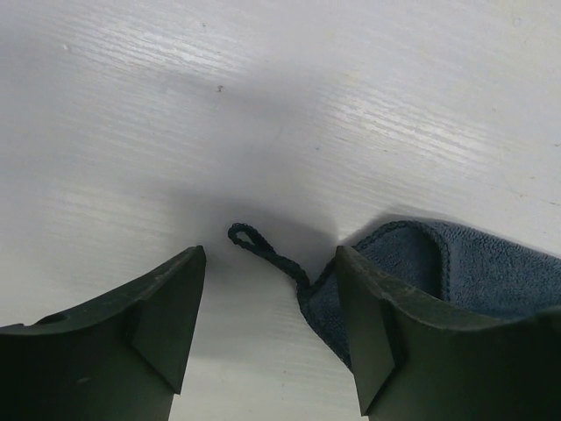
**Question:** camera to the point at (292, 189) distance pls
Use a full sentence.
**Answer:** The scene depth at the point at (292, 189) is 14.5 centimeters.

**Question:** From this vantage point, how far off is the point at (284, 188)? Use a full sentence.
**Answer:** From the viewpoint of this photo, the point at (284, 188) is 14.4 centimeters away.

**Question:** Work out whether the point at (197, 186) or the point at (99, 392) is the more distant one. Use a full sentence.
**Answer:** Given the point at (197, 186) and the point at (99, 392), the farther one from the lens is the point at (197, 186).

**Question:** the depth at the point at (173, 262)? Use a full sentence.
**Answer:** From the lens, the point at (173, 262) is about 12.1 centimeters away.

**Question:** Does the point at (139, 380) or the point at (477, 96) sit farther from the camera? Use a full sentence.
**Answer:** Of the point at (139, 380) and the point at (477, 96), the one farther from the camera is the point at (477, 96).

**Question:** Find the real distance, not the image one, between the point at (292, 189) and the point at (284, 188). Use a full sentence.
**Answer:** Taking depth into account, the point at (292, 189) and the point at (284, 188) are 0.3 centimeters apart.

